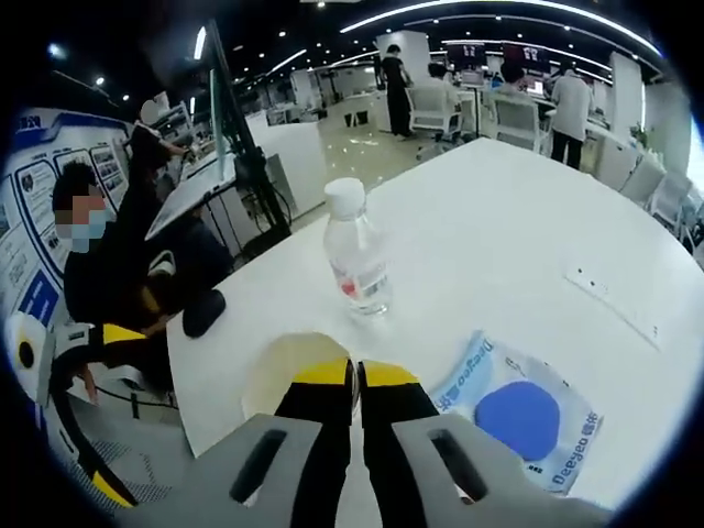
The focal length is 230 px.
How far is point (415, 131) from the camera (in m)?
2.574
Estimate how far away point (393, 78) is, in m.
2.465
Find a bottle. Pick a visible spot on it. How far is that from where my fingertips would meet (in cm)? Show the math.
Where the fingertips would meet: pixel (374, 354), depth ≈ 12.8 cm
Bottle: pixel (353, 241), depth ≈ 20.4 cm
Ahead = object depth − fingertip depth = 20.4 − 12.8 = 7.6 cm
Right of the fingertips ≈ -1.3 cm
Down from the fingertips ≈ -7.1 cm
Distance = √(ahead² + right² + down²) = √(7.6² + (-1.3)² + (-7.1)²) = 10.5 cm
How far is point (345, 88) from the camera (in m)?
4.406
